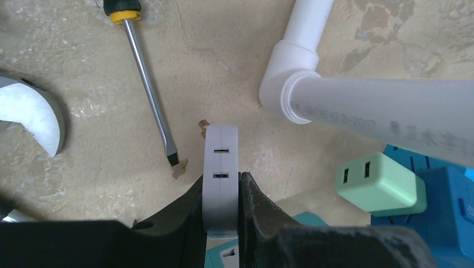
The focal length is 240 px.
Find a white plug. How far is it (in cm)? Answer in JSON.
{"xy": [221, 149], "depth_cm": 11.6}
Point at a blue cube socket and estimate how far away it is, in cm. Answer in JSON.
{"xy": [443, 225], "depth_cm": 14.4}
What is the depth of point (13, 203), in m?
0.151
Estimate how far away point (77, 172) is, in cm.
15.9
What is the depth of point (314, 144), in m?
0.215
